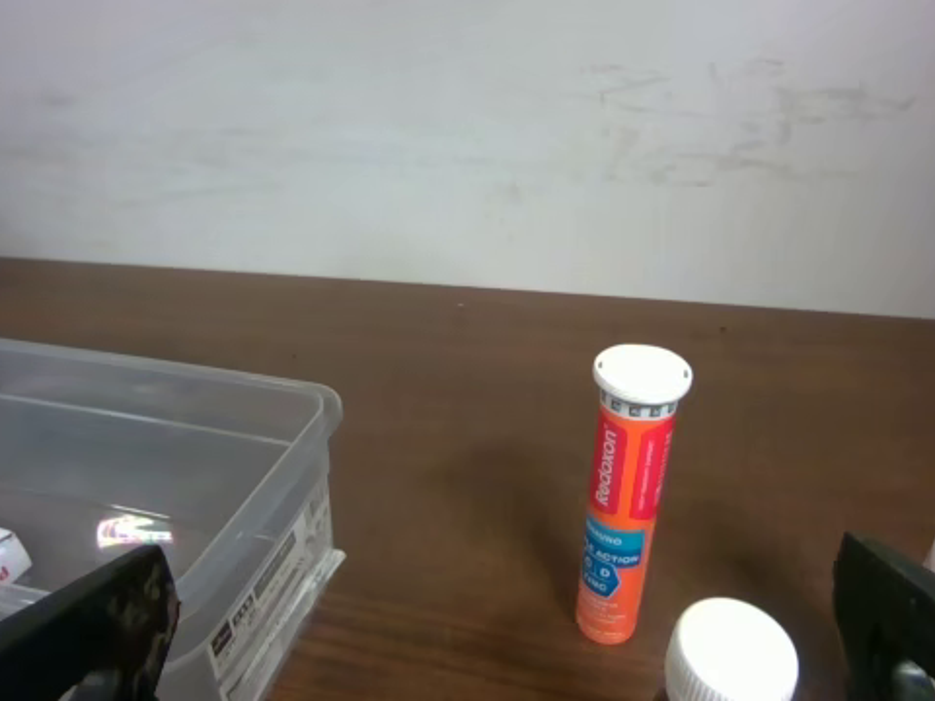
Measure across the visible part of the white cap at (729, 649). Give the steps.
Actual span ≈ 3.0 cm
Edges: (669, 649), (793, 649)
Span in pixels = 793 − 669 = 124 px
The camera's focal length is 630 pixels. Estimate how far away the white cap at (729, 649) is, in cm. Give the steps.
Distance = focal length × actual span ÷ span in pixels = 630 × 3.0 ÷ 124 = 15.2 cm
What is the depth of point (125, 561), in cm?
8.1
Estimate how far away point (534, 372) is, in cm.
48.7
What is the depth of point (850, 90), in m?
0.491
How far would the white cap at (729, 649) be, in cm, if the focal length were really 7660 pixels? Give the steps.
Distance = focal length × actual span ÷ span in pixels = 7660 × 3.0 ÷ 124 = 185.3 cm
